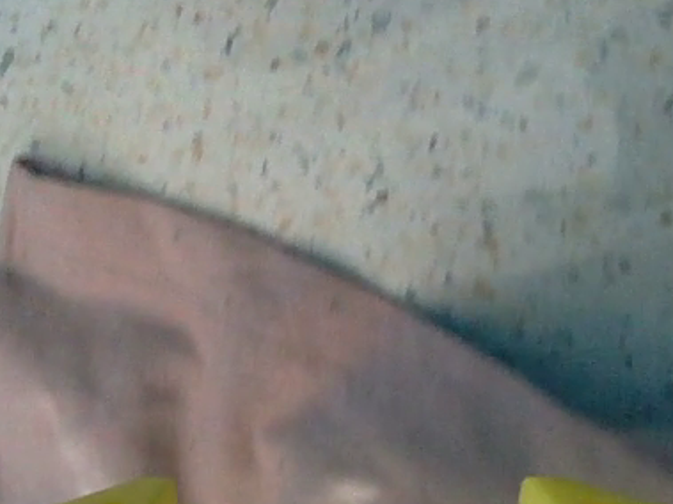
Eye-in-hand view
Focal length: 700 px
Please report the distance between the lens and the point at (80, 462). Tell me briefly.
Estimated at 6.4 in.
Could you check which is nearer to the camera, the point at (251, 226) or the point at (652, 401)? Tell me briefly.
Should be the point at (652, 401).
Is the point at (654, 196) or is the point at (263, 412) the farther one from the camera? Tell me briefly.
The point at (263, 412) is the farther one.
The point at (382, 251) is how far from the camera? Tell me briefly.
Close to 5.6 in.
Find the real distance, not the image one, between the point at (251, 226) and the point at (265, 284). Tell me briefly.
Approximately 0.5 in.
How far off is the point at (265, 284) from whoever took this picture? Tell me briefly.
It's roughly 6.1 in from the lens.
